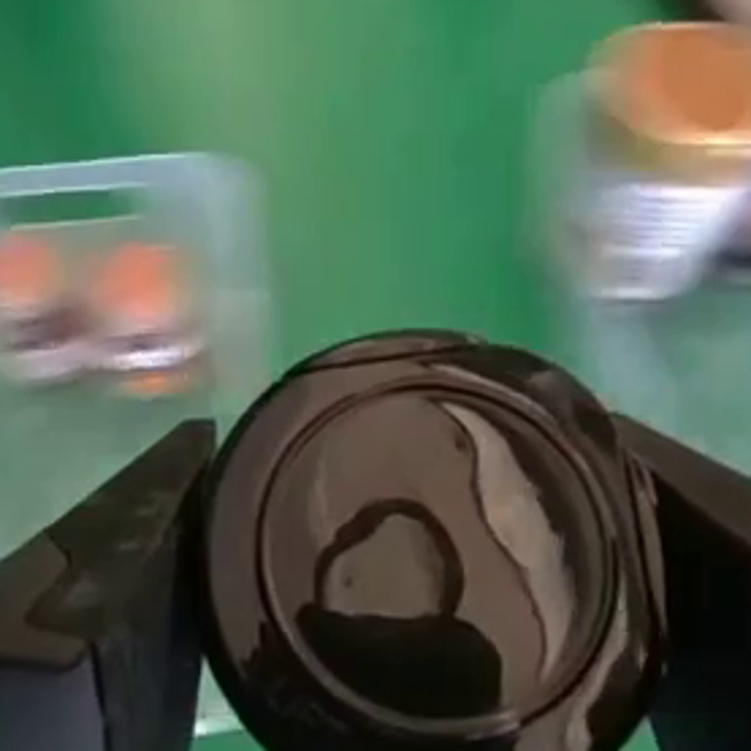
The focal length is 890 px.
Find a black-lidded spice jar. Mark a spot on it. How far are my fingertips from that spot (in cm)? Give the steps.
Where the fingertips would meet: pixel (396, 461), depth ≈ 10.9 cm
Black-lidded spice jar: pixel (429, 562), depth ≈ 8.2 cm
Forward = object depth - fingertip depth = 8.2 - 10.9 = -2.7 cm
Right of the fingertips ≈ 0.0 cm
Down from the fingertips ≈ 0.5 cm
Total distance = sqrt(forward^2 + right^2 + down^2) = sqrt((-2.7)^2 + 0.0^2 + 0.5^2) = 2.7 cm
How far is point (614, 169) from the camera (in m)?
0.315
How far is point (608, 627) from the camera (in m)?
0.078
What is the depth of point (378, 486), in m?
0.085
